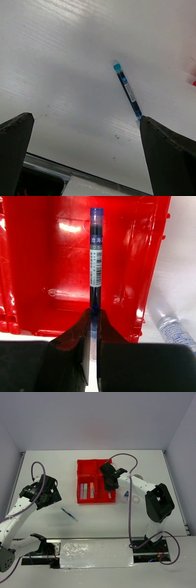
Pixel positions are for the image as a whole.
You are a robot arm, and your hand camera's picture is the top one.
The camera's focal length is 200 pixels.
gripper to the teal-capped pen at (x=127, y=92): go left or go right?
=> Right
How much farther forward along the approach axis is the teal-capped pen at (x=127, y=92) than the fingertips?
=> About 10.6 cm
